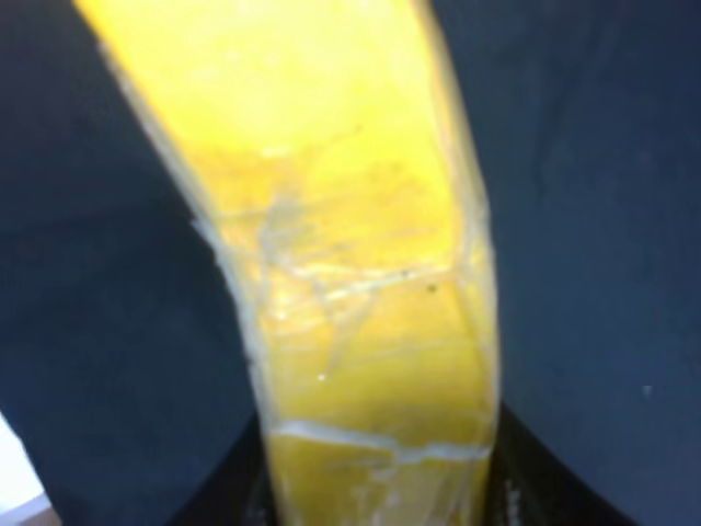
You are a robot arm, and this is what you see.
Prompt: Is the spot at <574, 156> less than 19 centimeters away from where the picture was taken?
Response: no

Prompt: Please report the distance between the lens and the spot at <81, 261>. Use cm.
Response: around 27.6 centimeters

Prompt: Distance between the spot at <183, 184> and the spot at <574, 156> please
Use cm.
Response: around 16.1 centimeters

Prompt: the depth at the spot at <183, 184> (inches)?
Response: around 10.5 inches

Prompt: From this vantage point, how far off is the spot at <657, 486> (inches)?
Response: around 4.0 inches

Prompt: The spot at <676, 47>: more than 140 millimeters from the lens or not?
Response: yes

